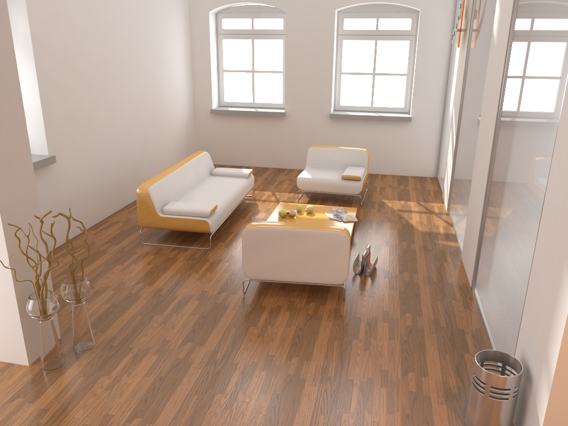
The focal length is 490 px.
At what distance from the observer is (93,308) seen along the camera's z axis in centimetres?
412

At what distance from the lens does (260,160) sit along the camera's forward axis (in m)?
8.83

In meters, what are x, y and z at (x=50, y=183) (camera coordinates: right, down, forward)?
(-2.44, -0.31, 5.14)

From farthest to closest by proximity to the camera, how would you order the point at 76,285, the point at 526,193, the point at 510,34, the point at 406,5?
the point at 406,5, the point at 510,34, the point at 76,285, the point at 526,193

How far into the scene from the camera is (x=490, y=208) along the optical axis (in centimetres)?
406

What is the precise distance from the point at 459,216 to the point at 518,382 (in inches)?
127

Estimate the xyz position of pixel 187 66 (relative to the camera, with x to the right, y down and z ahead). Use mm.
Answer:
(-1637, -2495, 8367)

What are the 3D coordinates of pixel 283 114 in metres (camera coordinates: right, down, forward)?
(-0.01, -1.68, 8.40)

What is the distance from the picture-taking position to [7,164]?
305 centimetres

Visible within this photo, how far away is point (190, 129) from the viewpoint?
870 cm

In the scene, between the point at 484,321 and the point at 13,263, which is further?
the point at 484,321

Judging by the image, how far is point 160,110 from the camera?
7.50m

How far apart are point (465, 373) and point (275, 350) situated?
1.31 metres

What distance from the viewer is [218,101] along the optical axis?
8.99 metres

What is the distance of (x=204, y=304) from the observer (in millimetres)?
4190

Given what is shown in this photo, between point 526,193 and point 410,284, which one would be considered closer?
point 526,193

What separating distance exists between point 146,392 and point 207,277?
164 centimetres

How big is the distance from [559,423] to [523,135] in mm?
1763

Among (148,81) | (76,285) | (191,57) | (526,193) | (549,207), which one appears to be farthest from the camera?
(191,57)

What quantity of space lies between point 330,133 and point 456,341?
528 cm

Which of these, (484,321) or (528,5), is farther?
(484,321)

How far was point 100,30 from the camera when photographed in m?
5.82

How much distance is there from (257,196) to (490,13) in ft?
12.4
